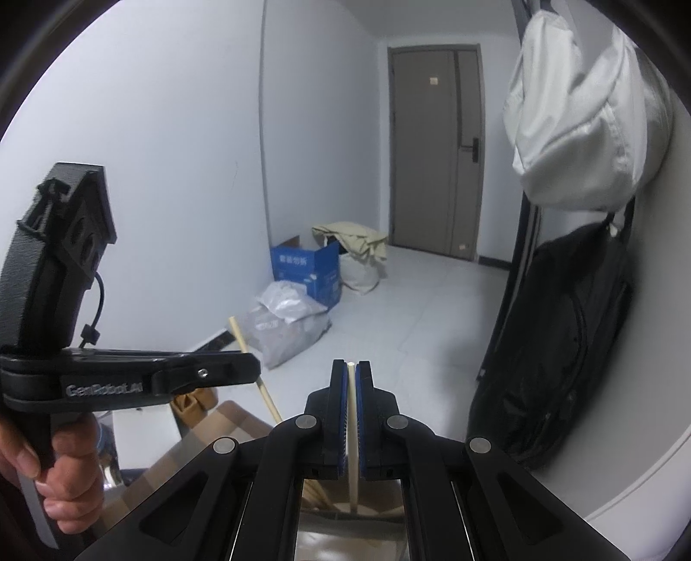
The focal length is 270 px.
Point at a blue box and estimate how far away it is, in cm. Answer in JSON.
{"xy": [315, 269], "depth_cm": 128.1}
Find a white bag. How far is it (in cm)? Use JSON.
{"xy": [358, 275], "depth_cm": 160.0}
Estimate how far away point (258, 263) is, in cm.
129.4
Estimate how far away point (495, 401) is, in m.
0.346
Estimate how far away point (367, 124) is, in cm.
181.3
